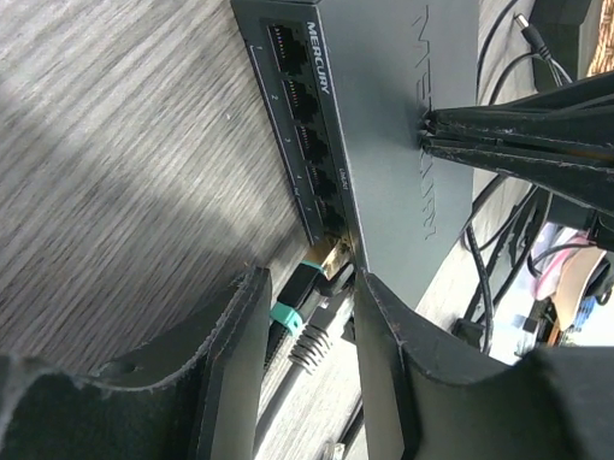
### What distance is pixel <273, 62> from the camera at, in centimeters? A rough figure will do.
12 centimeters

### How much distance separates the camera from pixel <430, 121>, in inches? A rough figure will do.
7 inches

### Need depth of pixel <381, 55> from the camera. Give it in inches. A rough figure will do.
5 inches

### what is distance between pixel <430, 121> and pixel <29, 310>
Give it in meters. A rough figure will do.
0.13 meters

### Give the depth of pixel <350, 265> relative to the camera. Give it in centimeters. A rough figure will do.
16 centimeters

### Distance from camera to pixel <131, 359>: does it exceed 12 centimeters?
no

